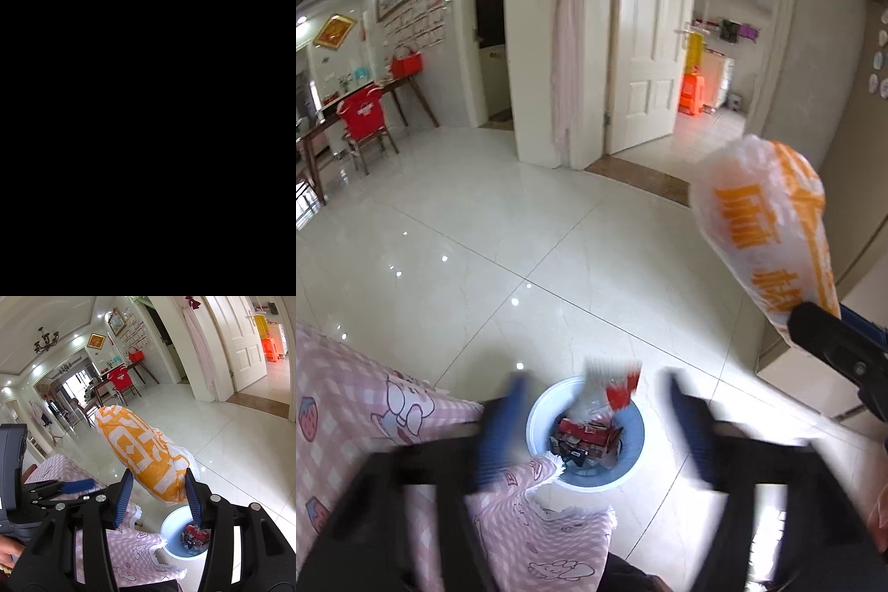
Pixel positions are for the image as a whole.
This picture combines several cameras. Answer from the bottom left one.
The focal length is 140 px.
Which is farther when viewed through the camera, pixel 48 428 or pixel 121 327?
pixel 48 428

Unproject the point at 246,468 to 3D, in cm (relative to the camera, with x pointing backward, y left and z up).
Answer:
(-74.5, -63.8, -17.0)

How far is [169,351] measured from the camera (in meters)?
2.224

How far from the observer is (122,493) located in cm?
8.3

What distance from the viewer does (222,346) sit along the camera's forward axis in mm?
1073

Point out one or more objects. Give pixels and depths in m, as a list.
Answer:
- orange-and-white plastic bag (143, 453): 0.108 m
- white bin (170, 524): 0.559 m
- pink checked cloth (123, 553): 0.327 m
- floor (247, 460): 0.779 m

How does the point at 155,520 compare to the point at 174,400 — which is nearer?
the point at 155,520

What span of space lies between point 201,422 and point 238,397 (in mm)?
591

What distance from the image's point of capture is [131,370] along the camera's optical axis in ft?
11.247

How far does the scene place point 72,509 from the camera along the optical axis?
6.7 cm

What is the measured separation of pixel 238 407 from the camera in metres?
1.197

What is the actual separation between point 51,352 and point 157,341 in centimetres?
332.3

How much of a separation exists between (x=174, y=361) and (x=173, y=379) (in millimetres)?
360

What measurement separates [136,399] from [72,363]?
345.3 centimetres

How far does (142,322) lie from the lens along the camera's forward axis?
72.22 inches

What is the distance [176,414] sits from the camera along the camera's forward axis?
1674 mm

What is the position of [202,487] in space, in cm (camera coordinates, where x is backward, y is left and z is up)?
(-8.5, -3.5, -2.9)

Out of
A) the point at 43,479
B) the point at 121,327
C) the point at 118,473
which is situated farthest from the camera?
the point at 121,327
